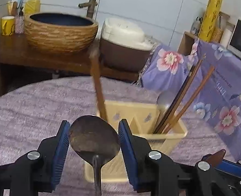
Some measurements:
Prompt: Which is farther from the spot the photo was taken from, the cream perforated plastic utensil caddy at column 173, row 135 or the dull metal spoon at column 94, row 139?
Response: cream perforated plastic utensil caddy

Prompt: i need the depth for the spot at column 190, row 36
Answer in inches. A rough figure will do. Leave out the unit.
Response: 44

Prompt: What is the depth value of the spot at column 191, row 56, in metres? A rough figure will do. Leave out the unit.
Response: 1.01

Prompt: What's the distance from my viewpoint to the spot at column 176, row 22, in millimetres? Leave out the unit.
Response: 1126

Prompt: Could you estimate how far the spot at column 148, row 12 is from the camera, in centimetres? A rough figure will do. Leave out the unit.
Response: 105

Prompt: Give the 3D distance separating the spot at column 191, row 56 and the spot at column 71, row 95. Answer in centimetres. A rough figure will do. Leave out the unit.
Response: 85

